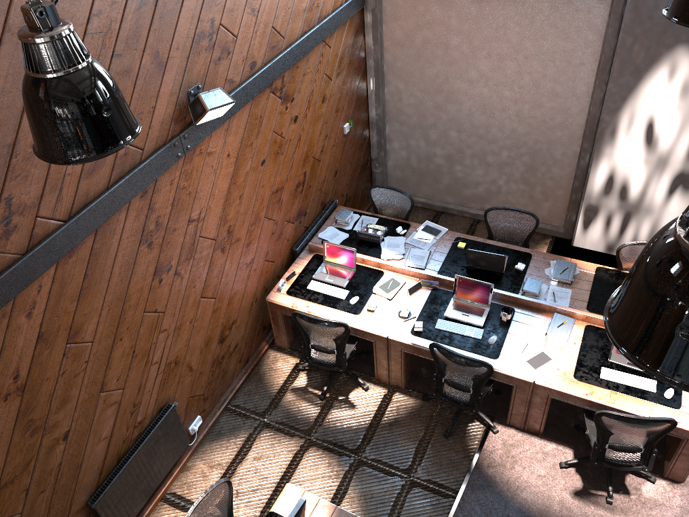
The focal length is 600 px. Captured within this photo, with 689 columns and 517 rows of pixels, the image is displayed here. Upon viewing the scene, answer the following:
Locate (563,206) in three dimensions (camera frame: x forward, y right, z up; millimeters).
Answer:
(7510, 2728, 644)

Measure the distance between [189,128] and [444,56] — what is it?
358cm

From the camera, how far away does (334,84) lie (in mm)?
6721

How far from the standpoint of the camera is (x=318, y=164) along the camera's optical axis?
683cm

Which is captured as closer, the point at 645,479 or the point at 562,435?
the point at 645,479

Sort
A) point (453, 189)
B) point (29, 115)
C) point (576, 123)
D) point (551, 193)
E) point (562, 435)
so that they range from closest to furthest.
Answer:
point (29, 115)
point (562, 435)
point (576, 123)
point (551, 193)
point (453, 189)

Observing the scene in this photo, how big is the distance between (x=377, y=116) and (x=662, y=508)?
5.30 metres

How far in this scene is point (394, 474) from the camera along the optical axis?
17.9ft

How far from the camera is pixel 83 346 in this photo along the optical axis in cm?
420

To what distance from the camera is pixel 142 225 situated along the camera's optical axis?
445 centimetres

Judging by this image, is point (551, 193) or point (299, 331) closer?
point (299, 331)

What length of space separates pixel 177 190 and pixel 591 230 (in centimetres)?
490

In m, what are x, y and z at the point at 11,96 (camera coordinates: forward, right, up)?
(3.27, -1.81, 0.88)

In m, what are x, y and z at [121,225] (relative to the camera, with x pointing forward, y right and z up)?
(4.26, -1.57, 0.24)

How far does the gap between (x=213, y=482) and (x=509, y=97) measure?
5.17 meters

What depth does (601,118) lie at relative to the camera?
628 cm

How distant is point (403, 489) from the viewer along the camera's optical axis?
5350mm

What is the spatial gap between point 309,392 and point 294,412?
27cm

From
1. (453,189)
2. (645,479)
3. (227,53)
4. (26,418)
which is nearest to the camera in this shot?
(26,418)

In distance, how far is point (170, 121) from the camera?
445 cm

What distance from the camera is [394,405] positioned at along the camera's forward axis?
19.7 ft

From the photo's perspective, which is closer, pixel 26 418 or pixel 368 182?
pixel 26 418

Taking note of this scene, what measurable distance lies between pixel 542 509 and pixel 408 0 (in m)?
5.35
